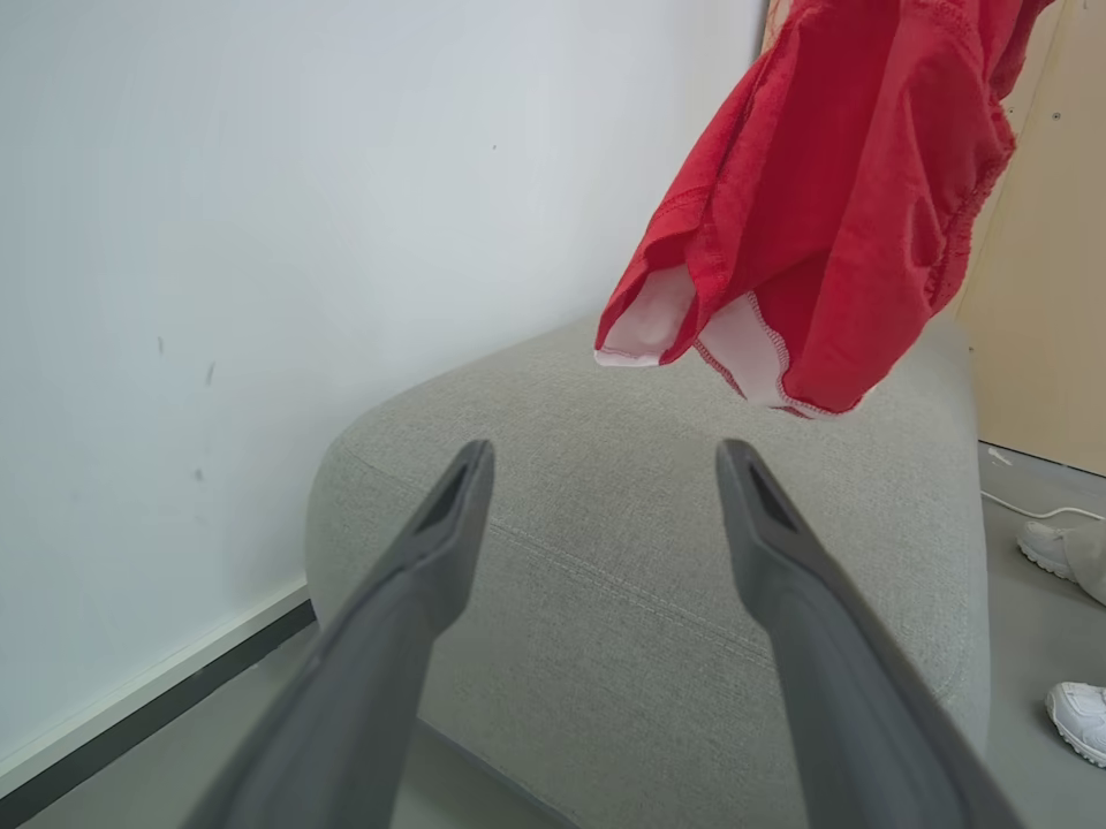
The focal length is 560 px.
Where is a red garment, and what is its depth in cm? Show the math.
Pixel: (802, 255)
Edge pixels: (711, 123), (966, 254)
Size in the image = √((966 − 711)² + (254 − 123)²) = 287 px
Real size ≈ 12.5 cm
Depth = focal length × real size / size in the image = 560 × 12.5 / 287 = 24.4 cm
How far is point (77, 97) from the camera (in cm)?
35.5
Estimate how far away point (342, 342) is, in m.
0.605
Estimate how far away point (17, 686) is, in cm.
42.0
